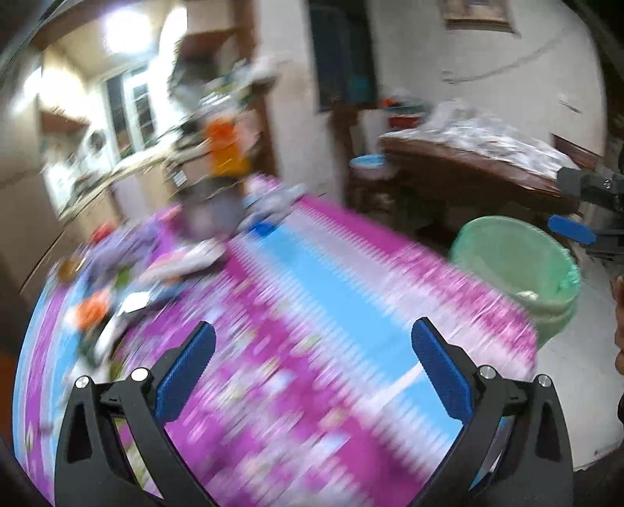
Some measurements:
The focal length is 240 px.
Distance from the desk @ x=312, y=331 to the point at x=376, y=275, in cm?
Roughly 10.9 centimeters in a straight line.
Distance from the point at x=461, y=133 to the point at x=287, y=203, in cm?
Roughly 105.2 centimeters in a straight line.
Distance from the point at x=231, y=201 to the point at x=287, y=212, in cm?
Roughly 11.1 centimeters in a straight line.
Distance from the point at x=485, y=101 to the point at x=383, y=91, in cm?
Roughly 93.7 centimeters in a straight line.
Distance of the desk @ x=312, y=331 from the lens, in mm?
229 millimeters, roughly.
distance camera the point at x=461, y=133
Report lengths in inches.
The camera is 35.8 inches from the point at x=461, y=133.
